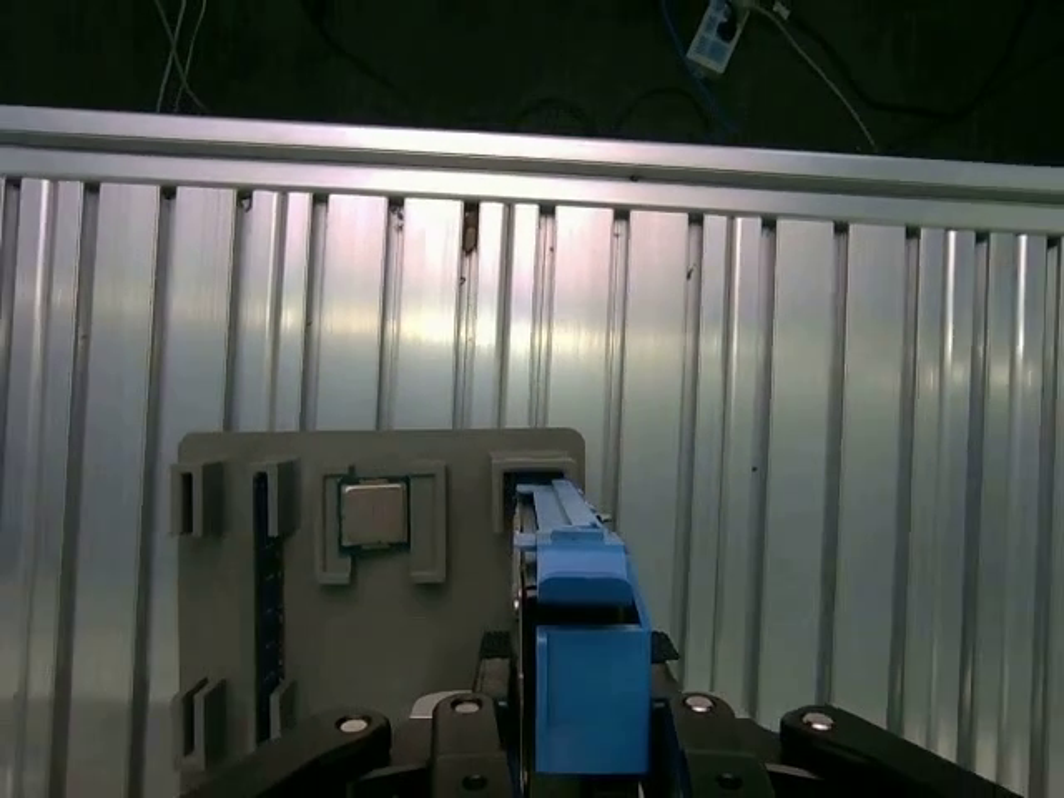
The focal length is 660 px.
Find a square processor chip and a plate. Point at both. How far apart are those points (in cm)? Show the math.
Square processor chip: pixel (373, 512), depth: about 32.8 cm
Plate: pixel (448, 665), depth: about 33.5 cm
Difference in the image plane: about 8.7 cm
Depth difference = 33.5 - 32.8 = 0.7 cm
Distance = sqrt(difference in the image plane^2 + depth difference^2) = sqrt(8.7^2 + 0.7^2) = 8.7 cm
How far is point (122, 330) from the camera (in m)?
0.34
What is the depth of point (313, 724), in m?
0.10
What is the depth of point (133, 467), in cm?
34.1
